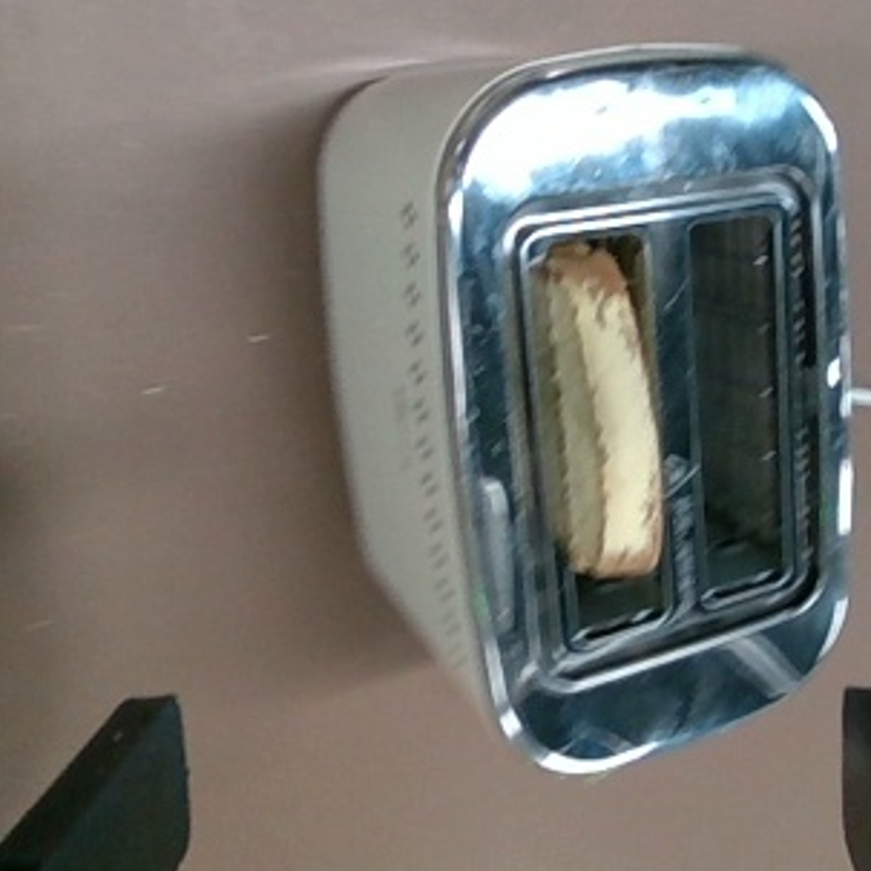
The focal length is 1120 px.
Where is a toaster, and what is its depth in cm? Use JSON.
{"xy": [682, 159], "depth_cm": 35.8}
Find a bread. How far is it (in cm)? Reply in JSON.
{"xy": [599, 429], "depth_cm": 34.2}
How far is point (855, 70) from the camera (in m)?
0.606
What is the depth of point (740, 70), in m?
0.366
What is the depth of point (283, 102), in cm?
47.2
